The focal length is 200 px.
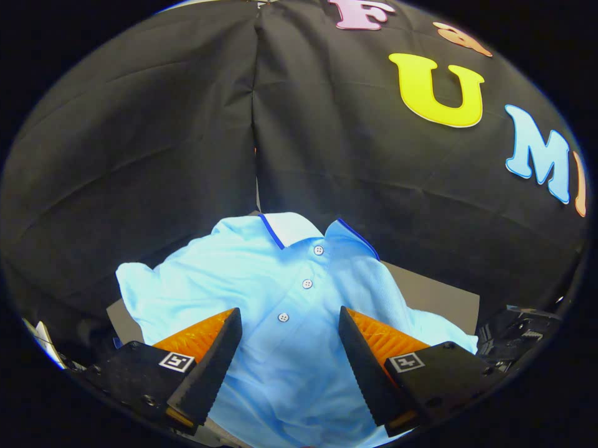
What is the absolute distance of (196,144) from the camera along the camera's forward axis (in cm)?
53.6

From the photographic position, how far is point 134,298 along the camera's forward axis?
0.148m

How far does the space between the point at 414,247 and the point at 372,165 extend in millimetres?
392

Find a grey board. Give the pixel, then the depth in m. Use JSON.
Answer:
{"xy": [440, 298], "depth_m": 0.180}

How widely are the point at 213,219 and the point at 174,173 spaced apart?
243mm

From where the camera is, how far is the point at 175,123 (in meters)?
0.458

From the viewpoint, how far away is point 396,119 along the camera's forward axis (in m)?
0.506

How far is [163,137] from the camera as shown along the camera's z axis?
452 millimetres

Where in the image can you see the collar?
(290, 227)

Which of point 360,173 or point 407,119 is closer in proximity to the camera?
point 407,119

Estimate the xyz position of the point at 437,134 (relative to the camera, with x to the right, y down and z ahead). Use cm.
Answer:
(42.7, -32.3, 46.2)

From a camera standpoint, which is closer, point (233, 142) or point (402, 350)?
point (402, 350)

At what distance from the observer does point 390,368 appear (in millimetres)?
58

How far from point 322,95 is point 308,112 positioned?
0.089 meters

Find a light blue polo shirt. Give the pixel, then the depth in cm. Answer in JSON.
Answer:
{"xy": [290, 292], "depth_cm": 17.6}

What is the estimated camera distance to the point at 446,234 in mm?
595

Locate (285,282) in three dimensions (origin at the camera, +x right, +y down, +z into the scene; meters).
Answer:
(-0.013, 0.063, 0.186)

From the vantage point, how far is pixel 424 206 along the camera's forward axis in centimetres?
60.5

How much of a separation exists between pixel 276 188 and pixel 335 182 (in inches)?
9.05
